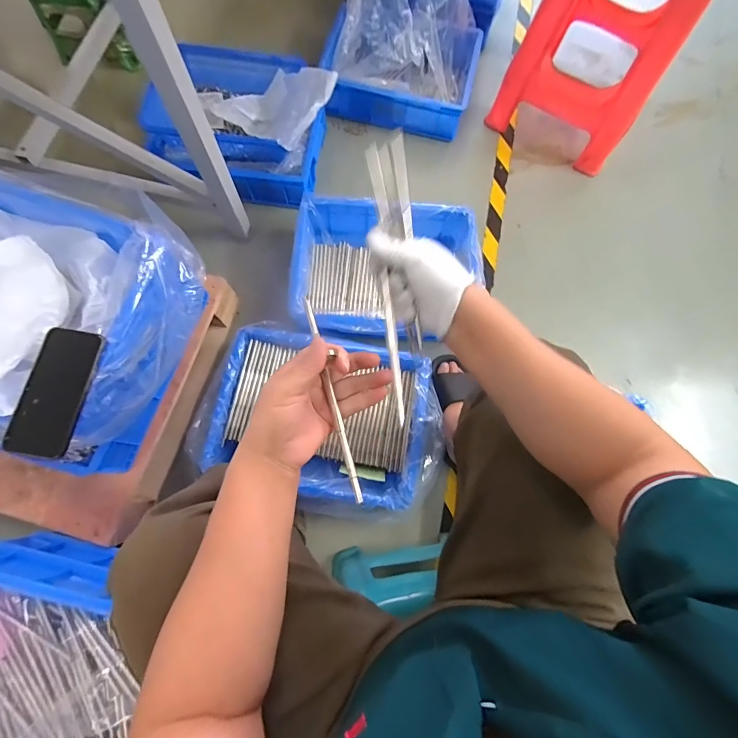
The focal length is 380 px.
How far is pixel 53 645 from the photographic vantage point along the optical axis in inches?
21.33

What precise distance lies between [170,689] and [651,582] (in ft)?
1.11

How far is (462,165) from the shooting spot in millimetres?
1201

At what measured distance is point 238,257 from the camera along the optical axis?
1.05 meters

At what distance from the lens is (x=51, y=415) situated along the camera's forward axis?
478mm

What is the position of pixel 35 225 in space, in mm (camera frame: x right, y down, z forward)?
(-523, -225, 602)

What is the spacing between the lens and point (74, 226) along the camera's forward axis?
592mm

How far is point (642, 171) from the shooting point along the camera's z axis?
112.8 centimetres

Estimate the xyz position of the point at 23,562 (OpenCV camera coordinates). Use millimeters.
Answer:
(-525, 295, 586)

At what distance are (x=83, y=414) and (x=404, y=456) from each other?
0.54 m

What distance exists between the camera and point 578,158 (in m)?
1.13

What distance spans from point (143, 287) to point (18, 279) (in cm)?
17.8

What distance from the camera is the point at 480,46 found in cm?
112.7

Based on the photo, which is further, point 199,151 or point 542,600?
point 199,151

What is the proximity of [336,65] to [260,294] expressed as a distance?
26.31 inches

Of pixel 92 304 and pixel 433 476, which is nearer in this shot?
pixel 92 304

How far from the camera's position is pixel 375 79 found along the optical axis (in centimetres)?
104.2

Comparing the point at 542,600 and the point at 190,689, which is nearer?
the point at 190,689

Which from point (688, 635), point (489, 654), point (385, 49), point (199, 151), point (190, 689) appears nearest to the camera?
point (688, 635)

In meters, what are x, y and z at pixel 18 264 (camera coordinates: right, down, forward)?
(-0.499, -0.149, 0.546)

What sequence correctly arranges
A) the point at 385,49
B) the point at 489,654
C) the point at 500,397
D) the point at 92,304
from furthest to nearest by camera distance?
the point at 385,49 > the point at 92,304 > the point at 500,397 > the point at 489,654

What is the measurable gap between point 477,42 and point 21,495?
5.217 ft

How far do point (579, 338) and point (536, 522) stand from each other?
3.085 ft
